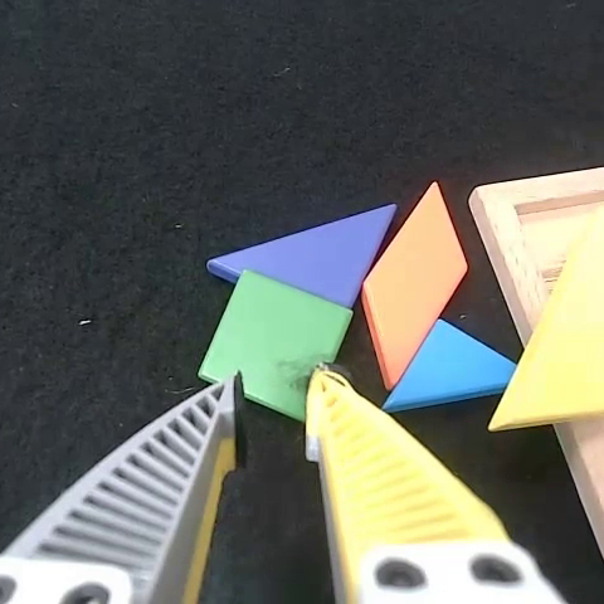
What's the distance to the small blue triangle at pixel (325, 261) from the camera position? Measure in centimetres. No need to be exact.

Roughly 18 cm

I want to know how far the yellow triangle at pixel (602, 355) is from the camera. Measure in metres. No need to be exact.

Roughly 0.16 m

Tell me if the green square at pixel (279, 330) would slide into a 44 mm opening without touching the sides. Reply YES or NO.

YES

